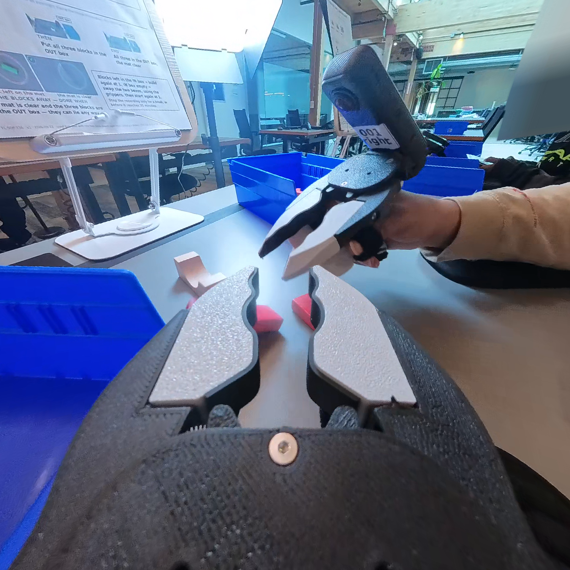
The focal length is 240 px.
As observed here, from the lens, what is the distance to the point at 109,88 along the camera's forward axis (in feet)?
1.157

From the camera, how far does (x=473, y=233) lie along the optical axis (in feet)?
0.833

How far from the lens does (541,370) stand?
207mm

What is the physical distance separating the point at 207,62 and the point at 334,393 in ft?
2.855

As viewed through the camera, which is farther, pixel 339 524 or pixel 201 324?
pixel 201 324

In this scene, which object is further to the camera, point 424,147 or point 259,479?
point 424,147

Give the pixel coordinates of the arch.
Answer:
[197,274]

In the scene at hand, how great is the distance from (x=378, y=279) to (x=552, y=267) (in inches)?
7.78

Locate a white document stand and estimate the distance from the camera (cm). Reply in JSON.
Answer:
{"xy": [129, 228], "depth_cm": 44.5}

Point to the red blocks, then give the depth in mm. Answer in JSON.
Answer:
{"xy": [267, 319], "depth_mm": 231}

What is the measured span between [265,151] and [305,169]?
12.174 feet

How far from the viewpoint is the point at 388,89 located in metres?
0.178

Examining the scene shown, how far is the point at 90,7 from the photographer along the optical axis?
1.091 feet

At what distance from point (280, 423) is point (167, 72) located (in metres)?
0.576

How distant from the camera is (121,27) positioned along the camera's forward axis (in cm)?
36.4

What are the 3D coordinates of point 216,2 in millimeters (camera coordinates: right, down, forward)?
(-147, -606, 513)

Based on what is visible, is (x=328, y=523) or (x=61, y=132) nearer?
(x=328, y=523)

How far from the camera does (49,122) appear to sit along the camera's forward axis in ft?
0.983

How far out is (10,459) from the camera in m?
0.155

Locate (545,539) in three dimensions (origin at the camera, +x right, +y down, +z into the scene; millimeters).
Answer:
(121, 119, 112)
